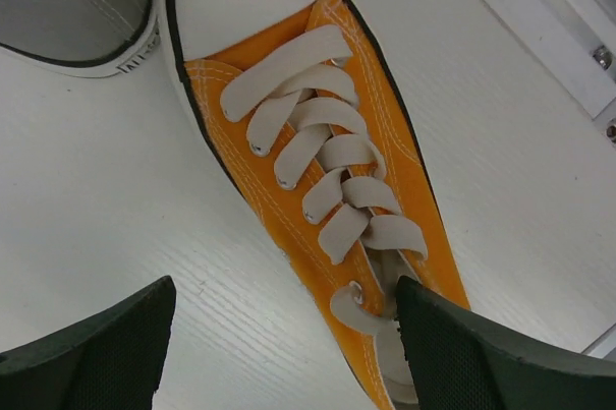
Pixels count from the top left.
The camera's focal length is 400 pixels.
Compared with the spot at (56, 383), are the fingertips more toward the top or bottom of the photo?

top

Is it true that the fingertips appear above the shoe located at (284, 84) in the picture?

no

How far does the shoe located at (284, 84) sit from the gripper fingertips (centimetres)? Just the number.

7.3

